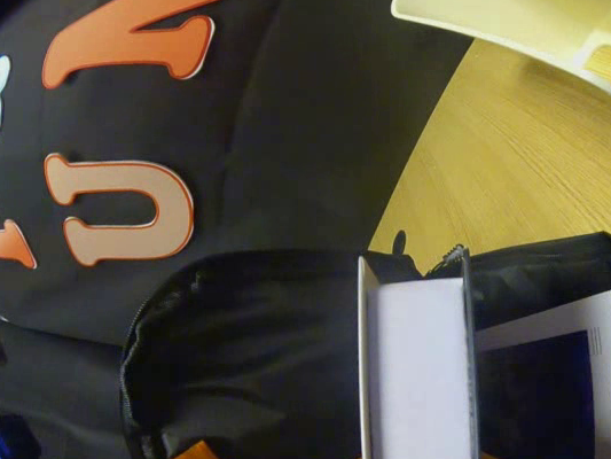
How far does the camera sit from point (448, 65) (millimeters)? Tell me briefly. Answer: Point (448, 65) has a depth from the camera of 523 millimeters.
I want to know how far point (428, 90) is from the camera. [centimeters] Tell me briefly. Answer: Point (428, 90) has a depth from the camera of 55.4 centimeters.
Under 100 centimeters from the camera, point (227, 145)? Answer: Yes
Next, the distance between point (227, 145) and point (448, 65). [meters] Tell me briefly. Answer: The estimated distance from point (448, 65) to point (227, 145) is 0.382 meters.
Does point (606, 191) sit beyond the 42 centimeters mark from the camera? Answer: No
